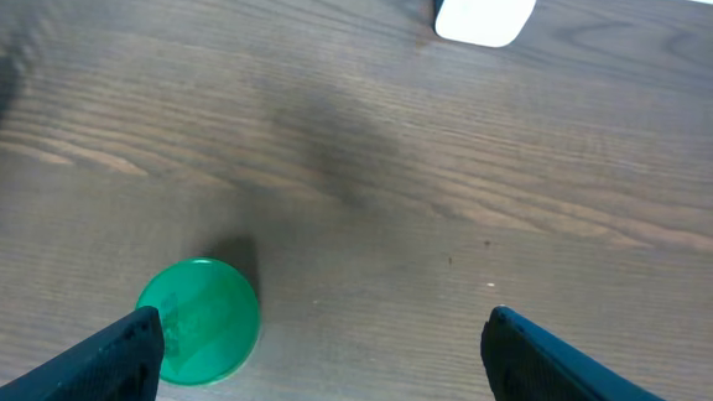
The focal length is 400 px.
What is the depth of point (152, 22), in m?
0.385
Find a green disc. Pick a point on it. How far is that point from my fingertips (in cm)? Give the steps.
Where the fingertips would meet: pixel (316, 329), depth ≈ 9.5 cm
Green disc: pixel (199, 292), depth ≈ 21.3 cm
Forward = object depth − fingertip depth = 21.3 − 9.5 = 11.8 cm
Right of the fingertips ≈ -6.3 cm
Down from the fingertips ≈ 2.2 cm
Straight-line distance = √(forward² + right² + down²) = √(11.8² + (-6.3)² + 2.2²) = 13.6 cm
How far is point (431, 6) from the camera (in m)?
0.444
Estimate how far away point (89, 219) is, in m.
0.303
